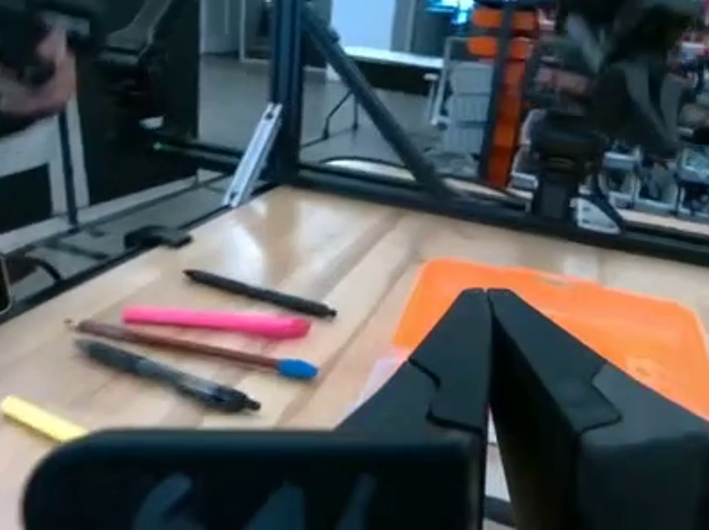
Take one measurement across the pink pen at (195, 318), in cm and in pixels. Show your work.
True size ≈ 13.7 cm
Edges: (124, 311), (307, 330)
Size in the image = √((307 - 124)² + (330 - 311)²) = 184 px
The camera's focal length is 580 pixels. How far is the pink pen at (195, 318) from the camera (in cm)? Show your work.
Depth = focal length · true size / size in the image = 580 · 13.7 / 184 = 43.2 cm
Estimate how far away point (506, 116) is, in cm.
258.0
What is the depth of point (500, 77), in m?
2.572
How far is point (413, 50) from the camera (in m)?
4.799
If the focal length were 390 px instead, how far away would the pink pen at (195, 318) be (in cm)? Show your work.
Depth = focal length · true size / size in the image = 390 · 13.7 / 184 = 29.0 cm
